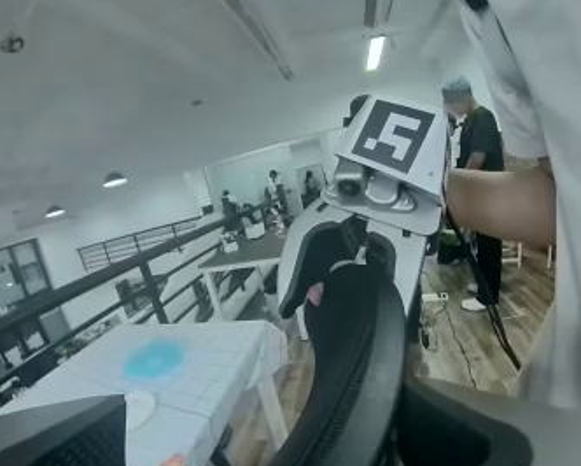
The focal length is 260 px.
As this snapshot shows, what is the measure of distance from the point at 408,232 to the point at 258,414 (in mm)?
1543

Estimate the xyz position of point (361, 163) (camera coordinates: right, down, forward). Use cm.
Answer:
(6.1, -5.9, 22.3)

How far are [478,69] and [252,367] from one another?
5034 millimetres

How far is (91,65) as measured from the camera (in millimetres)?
2562

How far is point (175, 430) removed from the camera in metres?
0.455

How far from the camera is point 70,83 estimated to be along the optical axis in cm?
265.0

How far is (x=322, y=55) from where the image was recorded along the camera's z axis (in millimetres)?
4313

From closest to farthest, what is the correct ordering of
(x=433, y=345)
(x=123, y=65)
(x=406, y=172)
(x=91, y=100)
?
(x=406, y=172)
(x=433, y=345)
(x=123, y=65)
(x=91, y=100)

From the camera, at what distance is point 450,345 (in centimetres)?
156.4

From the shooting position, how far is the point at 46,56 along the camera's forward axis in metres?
1.985

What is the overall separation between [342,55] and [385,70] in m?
0.951

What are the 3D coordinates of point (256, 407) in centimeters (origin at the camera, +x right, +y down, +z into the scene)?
(-18.3, 103.6, 137.5)

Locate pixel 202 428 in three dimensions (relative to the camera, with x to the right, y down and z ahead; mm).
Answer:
(-181, 419, 460)

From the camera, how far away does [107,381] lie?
64.8 centimetres

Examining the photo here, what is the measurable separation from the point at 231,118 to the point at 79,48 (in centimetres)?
336.3

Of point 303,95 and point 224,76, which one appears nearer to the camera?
point 224,76

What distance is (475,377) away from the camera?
124.9 centimetres

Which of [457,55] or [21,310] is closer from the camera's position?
[21,310]

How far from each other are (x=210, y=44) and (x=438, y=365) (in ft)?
14.546

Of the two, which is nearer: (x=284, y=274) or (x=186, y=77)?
(x=284, y=274)

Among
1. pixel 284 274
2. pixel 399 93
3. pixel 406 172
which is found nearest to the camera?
pixel 406 172

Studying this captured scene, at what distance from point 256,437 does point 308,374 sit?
55.2cm

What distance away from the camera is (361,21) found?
3.334 m
